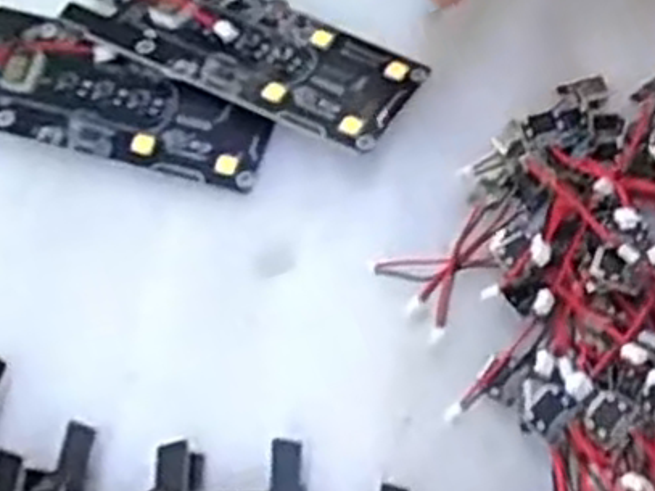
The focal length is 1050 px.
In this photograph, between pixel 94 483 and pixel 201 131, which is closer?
pixel 94 483

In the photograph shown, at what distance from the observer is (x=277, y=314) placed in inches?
11.50

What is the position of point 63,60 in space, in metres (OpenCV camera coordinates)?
(-0.072, -0.052, 0.327)

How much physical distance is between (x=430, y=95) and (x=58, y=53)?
0.353 ft

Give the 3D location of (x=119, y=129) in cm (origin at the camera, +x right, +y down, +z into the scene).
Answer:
(-5.6, -3.2, 31.8)

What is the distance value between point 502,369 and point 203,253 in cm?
9.0

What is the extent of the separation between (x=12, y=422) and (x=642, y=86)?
0.621 ft

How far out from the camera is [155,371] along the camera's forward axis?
29.4 cm

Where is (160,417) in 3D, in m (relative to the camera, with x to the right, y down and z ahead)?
(-0.042, 0.045, 0.288)

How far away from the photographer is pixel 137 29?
32.4 centimetres

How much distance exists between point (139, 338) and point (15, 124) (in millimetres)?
73

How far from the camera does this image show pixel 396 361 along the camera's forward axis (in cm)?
28.1

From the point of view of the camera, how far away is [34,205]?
319 millimetres

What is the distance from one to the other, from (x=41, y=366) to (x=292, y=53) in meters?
0.11

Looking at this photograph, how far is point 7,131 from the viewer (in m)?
0.32

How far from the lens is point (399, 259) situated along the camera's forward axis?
0.29 metres

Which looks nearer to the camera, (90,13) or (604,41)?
(604,41)

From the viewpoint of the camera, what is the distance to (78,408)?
0.958ft

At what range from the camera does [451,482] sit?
0.877 feet

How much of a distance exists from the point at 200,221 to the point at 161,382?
0.150 feet
